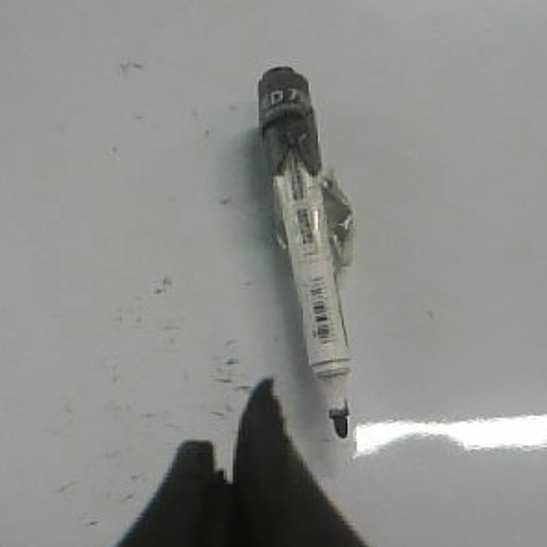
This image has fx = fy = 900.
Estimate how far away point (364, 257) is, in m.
0.345
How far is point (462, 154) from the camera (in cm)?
35.0
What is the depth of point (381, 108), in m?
0.356
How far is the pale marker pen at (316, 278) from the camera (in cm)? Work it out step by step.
Physical size ≈ 13.6 cm
Edge pixels: (280, 67), (344, 436)
Size in the image = √((344 − 280)² + (436 − 67)²) = 375 px
Distance from the camera = focal length × physical size ÷ size in the image = 900 × 13.6 ÷ 375 = 32.6 cm
